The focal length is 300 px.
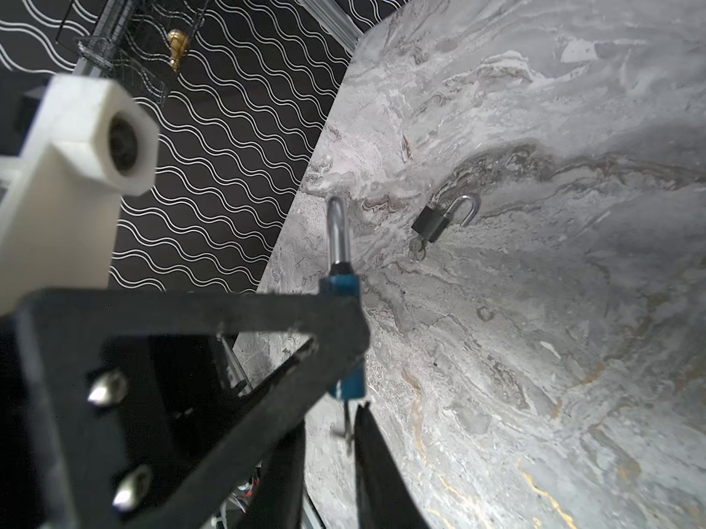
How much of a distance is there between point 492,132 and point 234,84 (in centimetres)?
51.9

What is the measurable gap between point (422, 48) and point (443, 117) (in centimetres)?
16.1

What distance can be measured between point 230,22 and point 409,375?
68.0cm

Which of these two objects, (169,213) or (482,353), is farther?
(169,213)

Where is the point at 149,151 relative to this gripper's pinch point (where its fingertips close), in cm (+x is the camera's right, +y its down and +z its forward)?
(-7.5, -9.2, 2.0)

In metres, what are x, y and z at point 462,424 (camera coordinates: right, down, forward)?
(0.085, 0.118, 0.245)

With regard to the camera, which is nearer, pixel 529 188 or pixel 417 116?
pixel 529 188

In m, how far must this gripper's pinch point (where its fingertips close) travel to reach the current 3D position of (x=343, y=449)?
0.26

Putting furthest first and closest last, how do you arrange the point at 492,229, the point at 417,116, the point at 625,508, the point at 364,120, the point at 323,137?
the point at 323,137 → the point at 364,120 → the point at 417,116 → the point at 492,229 → the point at 625,508

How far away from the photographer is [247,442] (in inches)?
2.85

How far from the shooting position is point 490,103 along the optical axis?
328 millimetres

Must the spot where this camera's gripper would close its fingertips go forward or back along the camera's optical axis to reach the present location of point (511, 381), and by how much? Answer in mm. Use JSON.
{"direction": "forward", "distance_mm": 136}

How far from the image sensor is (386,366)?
31.6 cm

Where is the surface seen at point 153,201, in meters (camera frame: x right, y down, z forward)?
(-0.382, -0.113, 0.534)

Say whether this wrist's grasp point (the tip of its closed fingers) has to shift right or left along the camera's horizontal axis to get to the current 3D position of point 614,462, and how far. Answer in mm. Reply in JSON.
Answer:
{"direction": "right", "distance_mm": 156}

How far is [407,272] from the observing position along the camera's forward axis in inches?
13.21

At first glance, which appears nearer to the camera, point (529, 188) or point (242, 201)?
point (529, 188)

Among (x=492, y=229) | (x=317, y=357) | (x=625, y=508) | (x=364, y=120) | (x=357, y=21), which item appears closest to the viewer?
(x=317, y=357)

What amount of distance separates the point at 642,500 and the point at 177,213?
2.198 feet

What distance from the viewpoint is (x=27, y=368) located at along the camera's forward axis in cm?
5.8

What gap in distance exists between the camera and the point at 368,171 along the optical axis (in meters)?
0.46

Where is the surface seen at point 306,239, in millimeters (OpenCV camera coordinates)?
(-88, -44, 535)

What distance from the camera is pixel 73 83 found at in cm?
8.8

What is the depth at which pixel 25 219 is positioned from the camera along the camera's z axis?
8.1 cm

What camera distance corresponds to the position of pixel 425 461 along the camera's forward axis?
25.7cm

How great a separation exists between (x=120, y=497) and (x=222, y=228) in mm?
616

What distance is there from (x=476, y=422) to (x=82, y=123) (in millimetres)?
282
